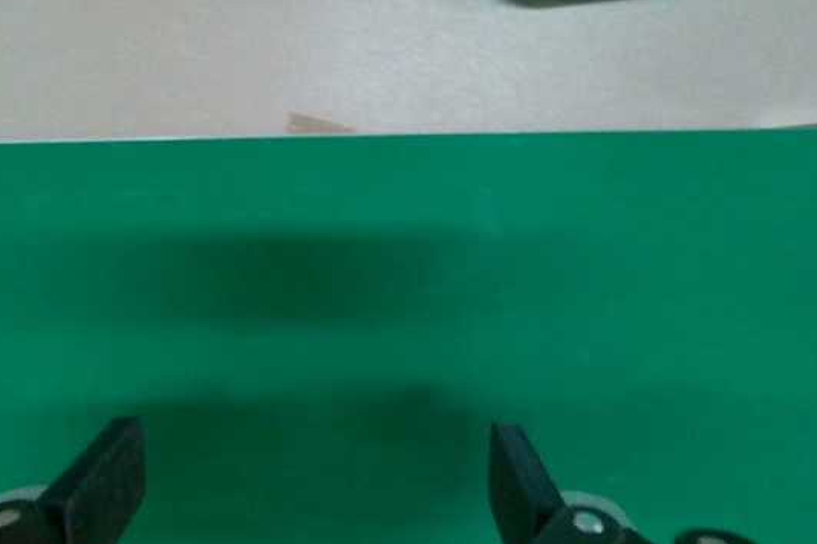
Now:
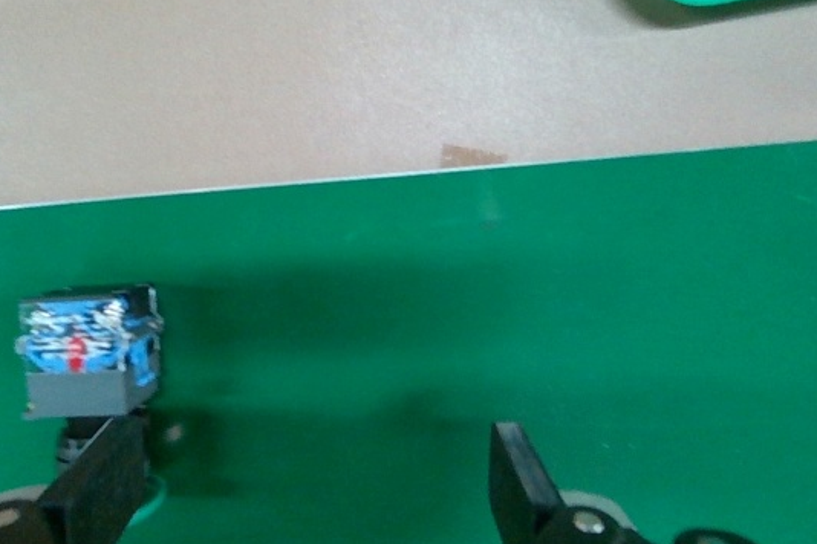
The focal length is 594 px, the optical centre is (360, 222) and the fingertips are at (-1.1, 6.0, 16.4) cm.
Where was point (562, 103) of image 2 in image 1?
[415, 77]
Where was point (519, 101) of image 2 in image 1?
[370, 72]
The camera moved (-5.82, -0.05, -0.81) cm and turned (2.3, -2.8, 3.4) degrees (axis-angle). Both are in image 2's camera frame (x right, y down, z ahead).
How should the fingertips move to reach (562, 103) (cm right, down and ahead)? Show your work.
Same point in image 1: (415, 77)
Lens distortion: small
Corrected for the turn = (415, 77) rotated by (-2.3, 2.8, -3.4) degrees = (436, 97)
Disparity in x = 436 - 562 = -126 px
Pixels from centre = 436 - 360 = 76 px
Depth = (focal length * move right - pixels from centre * move ahead) / disparity = (594 * (-5.82) - 76 * (-0.81)) / (-126) = (-3457.08 - (-61.56)) / (-126) = -3395.52 / (-126) = 26.9 cm
Right of the camera = (x - centre x) * depth / focal length = (562 - 360) * 26.9 / 594 = 9.1 cm
Down from the camera = (y - centre y) * depth / focal length = (103 - 222) * 26.9 / 594 = -5.4 cm
From the fingertips = (right, down, depth) - fingertips = (9.1, -5.4, 26.9) - (-1.1, 6.0, 16.4) = (10.2, -11.4, 10.5) cm
Would the fingertips close on that exact spot? no
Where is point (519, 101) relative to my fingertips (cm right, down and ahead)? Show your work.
Same point in image 1: (370, 72)
Lens distortion: small
Corrected for the turn = (370, 72) rotated by (-2.3, 2.8, -3.4) degrees = (391, 96)
Disparity in x = 391 - 519 = -128 px
Pixels from centre = 391 - 360 = 31 px
Depth = (focal length * move right - pixels from centre * move ahead) / disparity = (594 * (-5.82) - 31 * (-0.81)) / (-128) = (-3457.08 - (-25.11)) / (-128) = -3431.97 / (-128) = 26.8 cm
Right of the camera = (x - centre x) * depth / focal length = (519 - 360) * 26.8 / 594 = 7.2 cm
Down from the camera = (y - centre y) * depth / focal length = (101 - 222) * 26.8 / 594 = -5.5 cm
From the fingertips = (right, down, depth) - fingertips = (7.2, -5.5, 26.8) - (-1.1, 6.0, 16.4) = (8.3, -11.5, 10.4) cm
Would the fingertips close on that exact spot? no
